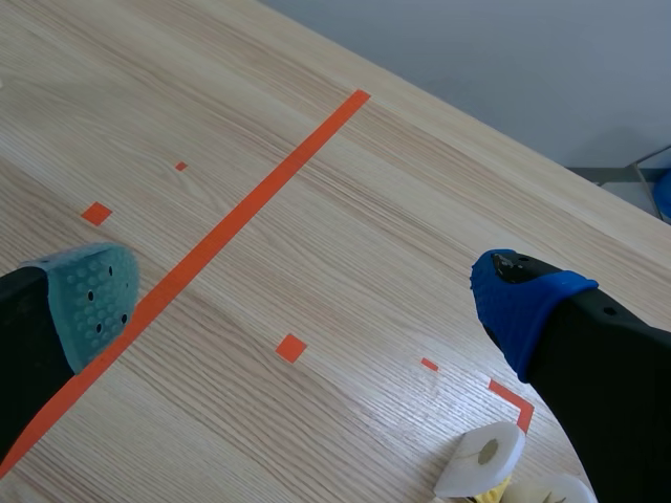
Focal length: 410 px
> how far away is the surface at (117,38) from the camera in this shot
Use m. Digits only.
0.488
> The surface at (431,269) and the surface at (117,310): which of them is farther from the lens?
surface at (431,269)
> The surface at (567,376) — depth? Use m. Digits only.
0.082
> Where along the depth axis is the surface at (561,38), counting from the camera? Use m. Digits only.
1.026
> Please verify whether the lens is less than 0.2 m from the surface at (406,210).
no
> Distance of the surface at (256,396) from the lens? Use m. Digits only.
0.316
